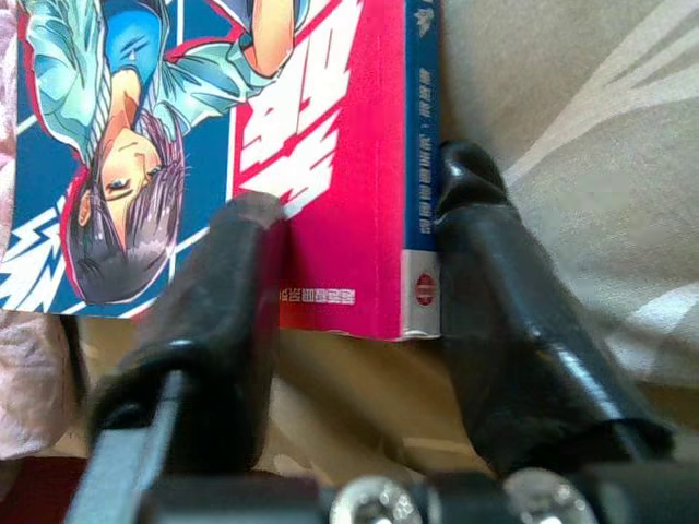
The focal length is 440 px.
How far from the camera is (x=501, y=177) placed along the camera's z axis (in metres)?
0.08

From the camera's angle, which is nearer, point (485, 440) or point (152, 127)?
point (485, 440)

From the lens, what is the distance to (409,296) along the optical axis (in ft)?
0.26

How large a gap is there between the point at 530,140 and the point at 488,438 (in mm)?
55

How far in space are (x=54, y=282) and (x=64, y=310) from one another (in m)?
0.01

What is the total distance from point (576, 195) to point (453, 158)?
2.3 centimetres

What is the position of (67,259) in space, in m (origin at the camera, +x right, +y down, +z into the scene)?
(-0.097, 0.001, 0.153)

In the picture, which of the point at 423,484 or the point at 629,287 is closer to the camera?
the point at 423,484

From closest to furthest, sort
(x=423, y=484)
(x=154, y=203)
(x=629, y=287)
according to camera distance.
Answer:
(x=423, y=484)
(x=629, y=287)
(x=154, y=203)

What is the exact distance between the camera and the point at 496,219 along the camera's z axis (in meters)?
0.08

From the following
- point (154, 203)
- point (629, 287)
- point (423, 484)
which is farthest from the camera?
point (154, 203)

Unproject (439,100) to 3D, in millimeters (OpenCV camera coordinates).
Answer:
(19, -32, 88)

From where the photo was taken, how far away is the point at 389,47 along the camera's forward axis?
89 mm

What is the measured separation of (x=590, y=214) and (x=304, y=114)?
0.07 meters

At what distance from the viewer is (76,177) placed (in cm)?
15.4

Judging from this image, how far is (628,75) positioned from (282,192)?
7.2 centimetres

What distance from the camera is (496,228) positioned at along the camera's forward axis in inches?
2.96

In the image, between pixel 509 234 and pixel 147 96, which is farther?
pixel 147 96

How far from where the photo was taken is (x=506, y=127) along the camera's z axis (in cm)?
8.5

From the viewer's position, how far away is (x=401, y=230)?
0.08 metres

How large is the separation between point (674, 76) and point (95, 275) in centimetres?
16.0

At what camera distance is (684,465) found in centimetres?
5.4

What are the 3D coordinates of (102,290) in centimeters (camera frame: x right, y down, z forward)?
(-7.9, 1.1, 14.3)
